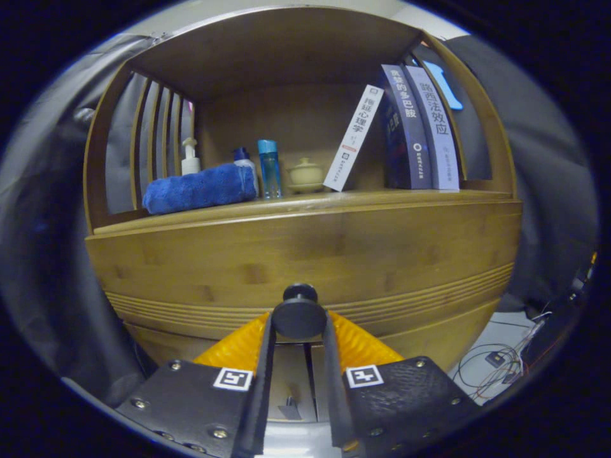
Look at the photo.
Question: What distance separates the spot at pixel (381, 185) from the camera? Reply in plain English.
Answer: The photo places the spot at pixel (381, 185) at a depth of 49.7 centimetres.

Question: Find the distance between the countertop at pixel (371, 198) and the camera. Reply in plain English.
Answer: The countertop at pixel (371, 198) lies at roughly 15.5 centimetres from the camera.

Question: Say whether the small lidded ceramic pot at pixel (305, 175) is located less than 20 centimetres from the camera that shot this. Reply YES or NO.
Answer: NO

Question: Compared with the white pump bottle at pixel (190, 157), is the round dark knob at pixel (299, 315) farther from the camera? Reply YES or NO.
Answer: NO

